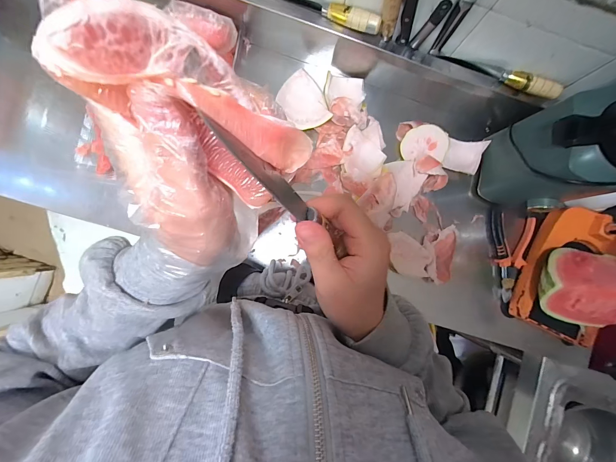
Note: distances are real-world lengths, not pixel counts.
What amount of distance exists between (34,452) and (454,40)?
627 mm

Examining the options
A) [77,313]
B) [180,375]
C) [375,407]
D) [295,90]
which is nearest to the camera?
[180,375]

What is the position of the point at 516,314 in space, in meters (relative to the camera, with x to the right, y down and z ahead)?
(0.410, 0.165, 0.552)

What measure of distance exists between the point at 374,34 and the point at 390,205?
0.28 metres

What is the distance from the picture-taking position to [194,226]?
0.15 m

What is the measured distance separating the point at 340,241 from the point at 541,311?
1.715 ft

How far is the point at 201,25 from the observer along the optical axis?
0.12 m

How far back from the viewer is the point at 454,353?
3.868ft

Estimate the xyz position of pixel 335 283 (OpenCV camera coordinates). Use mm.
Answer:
(20, 38, 204)

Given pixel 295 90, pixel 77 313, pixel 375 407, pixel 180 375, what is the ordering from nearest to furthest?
1. pixel 180 375
2. pixel 375 407
3. pixel 77 313
4. pixel 295 90

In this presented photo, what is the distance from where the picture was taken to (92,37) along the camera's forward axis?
0.341 feet

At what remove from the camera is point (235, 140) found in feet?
0.45

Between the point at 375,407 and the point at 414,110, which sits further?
the point at 414,110

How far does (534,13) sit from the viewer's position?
38.1 centimetres

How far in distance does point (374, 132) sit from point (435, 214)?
0.20m

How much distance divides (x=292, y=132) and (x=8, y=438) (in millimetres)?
211

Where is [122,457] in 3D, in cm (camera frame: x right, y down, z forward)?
(-8.0, 9.8, 12.2)

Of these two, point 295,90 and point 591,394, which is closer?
point 295,90

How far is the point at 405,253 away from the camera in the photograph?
53.8 cm

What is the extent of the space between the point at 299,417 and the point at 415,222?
0.47 meters

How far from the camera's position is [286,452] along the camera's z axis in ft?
0.48

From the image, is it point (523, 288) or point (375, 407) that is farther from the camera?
point (523, 288)

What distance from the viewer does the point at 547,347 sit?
1.944 feet
